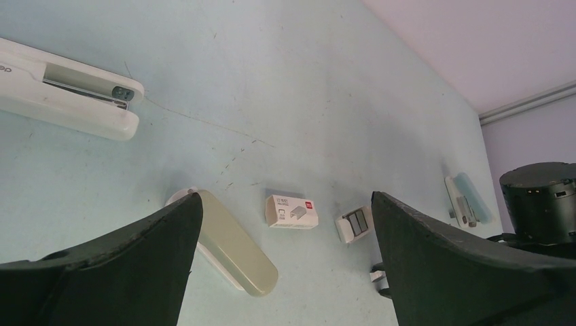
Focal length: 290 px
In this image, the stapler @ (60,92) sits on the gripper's left.
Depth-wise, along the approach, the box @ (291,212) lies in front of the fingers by seven centimetres.
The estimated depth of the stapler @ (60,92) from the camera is nineteen centimetres.
